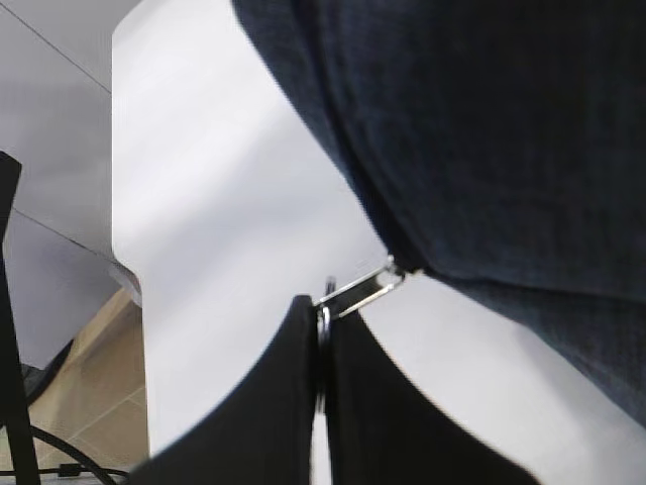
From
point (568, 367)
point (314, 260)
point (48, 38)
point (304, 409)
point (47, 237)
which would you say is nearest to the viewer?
point (304, 409)

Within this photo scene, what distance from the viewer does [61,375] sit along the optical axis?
61.87 inches

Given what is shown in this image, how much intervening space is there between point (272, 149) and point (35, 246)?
4.183 feet

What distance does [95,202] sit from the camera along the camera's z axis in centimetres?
131.5

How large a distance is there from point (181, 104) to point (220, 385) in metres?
0.27

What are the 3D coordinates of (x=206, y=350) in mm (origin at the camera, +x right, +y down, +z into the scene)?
(-60, 64, 253)

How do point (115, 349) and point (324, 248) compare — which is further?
point (115, 349)

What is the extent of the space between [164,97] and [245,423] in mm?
431

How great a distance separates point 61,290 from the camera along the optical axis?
4.797ft

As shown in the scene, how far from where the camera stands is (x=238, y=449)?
0.06 metres

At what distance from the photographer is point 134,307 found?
5.080 ft

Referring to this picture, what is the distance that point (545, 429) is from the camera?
153mm

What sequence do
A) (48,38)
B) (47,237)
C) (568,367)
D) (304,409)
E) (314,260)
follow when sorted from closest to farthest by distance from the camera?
1. (304,409)
2. (568,367)
3. (314,260)
4. (48,38)
5. (47,237)

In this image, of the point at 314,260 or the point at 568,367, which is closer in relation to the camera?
the point at 568,367

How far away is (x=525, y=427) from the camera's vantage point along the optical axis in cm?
15.6

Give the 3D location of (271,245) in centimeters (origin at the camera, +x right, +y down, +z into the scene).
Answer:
(-2.9, 1.1, 26.8)

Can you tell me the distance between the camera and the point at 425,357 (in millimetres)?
186

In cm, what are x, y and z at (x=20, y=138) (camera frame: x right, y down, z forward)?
(-69.0, -19.3, 113.2)

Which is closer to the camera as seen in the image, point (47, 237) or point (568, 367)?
point (568, 367)

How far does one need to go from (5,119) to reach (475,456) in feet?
4.21

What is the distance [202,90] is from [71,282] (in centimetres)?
125.7

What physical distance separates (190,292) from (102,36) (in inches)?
37.83

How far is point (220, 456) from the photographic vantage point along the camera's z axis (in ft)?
0.20
